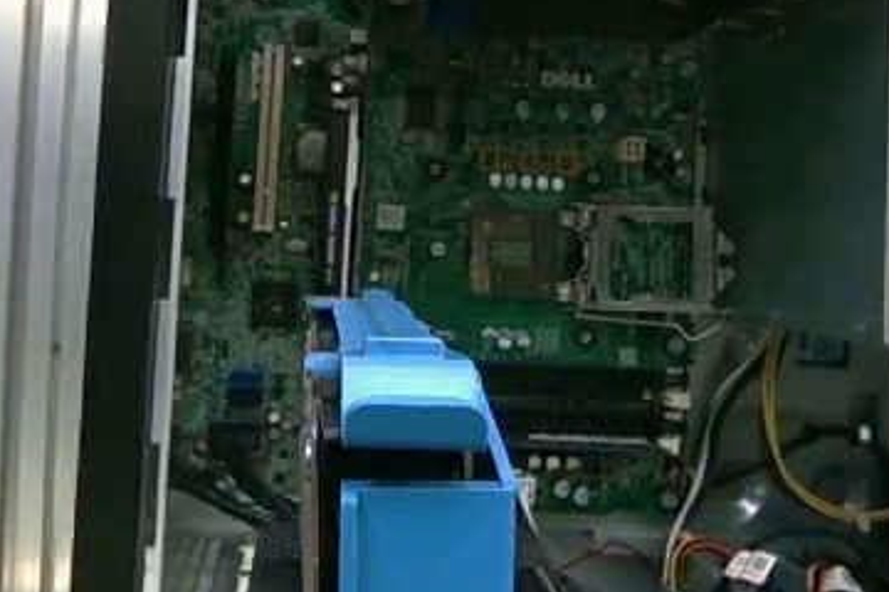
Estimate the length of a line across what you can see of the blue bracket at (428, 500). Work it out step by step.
Actual span ≈ 2.0 cm
Opposite edges: (339, 509), (514, 493)
Apparent span = √((514 − 339)² + (509 − 493)²) = 176 px
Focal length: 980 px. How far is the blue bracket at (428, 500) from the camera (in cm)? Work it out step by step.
Distance from the camera = focal length × actual span ÷ apparent span = 980 × 2.0 ÷ 176 = 11.1 cm
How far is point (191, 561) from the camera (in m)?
0.407
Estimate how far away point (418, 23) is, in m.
0.465
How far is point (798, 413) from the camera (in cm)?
47.0
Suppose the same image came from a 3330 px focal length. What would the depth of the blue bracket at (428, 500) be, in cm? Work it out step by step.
Distance from the camera = focal length × actual span ÷ apparent span = 3330 × 2.0 ÷ 176 = 37.8 cm
